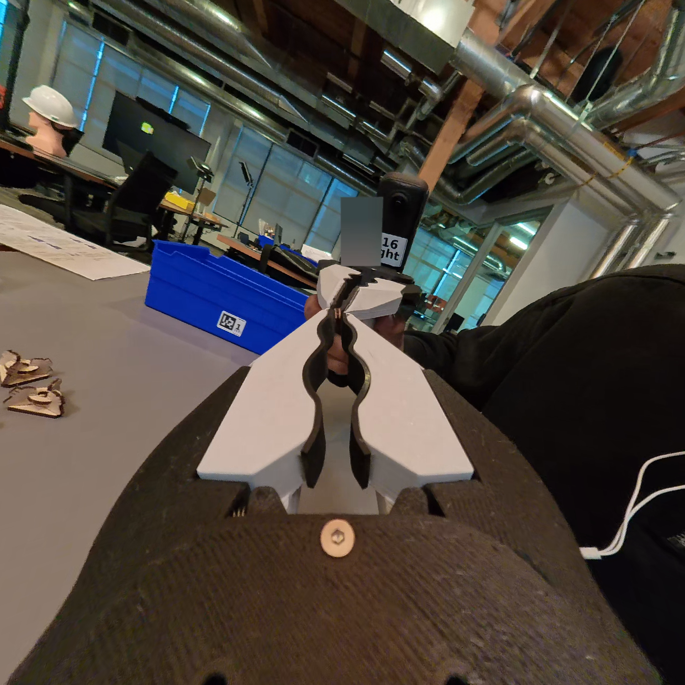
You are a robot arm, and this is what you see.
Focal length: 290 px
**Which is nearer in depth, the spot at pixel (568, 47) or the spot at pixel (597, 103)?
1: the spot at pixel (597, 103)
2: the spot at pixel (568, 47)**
1: the spot at pixel (597, 103)

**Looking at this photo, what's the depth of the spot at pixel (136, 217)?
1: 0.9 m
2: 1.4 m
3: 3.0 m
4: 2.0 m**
4: 2.0 m

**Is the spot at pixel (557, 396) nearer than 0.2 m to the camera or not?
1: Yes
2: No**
2: No

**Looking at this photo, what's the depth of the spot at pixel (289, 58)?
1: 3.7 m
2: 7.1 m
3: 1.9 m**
1: 3.7 m

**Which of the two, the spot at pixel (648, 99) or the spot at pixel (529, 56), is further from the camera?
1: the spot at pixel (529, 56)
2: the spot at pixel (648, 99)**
1: the spot at pixel (529, 56)

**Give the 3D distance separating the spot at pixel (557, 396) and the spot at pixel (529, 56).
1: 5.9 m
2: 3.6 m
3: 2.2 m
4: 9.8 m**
2: 3.6 m

